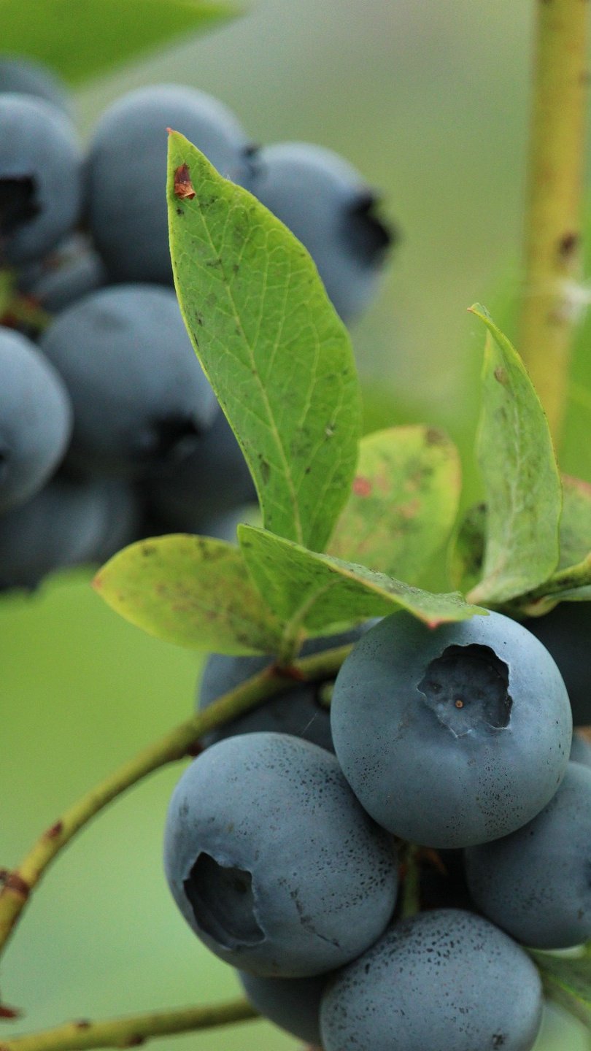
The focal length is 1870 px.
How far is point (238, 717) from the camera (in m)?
0.132
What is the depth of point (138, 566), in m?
0.129
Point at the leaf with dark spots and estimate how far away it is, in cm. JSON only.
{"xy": [266, 347], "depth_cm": 12.0}
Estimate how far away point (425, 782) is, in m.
0.113
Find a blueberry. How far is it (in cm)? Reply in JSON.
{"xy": [278, 857], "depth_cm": 11.8}
